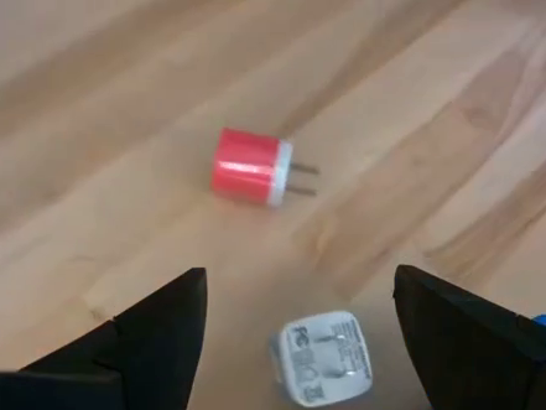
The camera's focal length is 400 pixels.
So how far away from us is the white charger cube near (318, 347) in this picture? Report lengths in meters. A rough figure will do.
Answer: 0.15 m
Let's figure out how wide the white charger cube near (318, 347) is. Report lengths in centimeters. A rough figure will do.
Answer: 4 cm
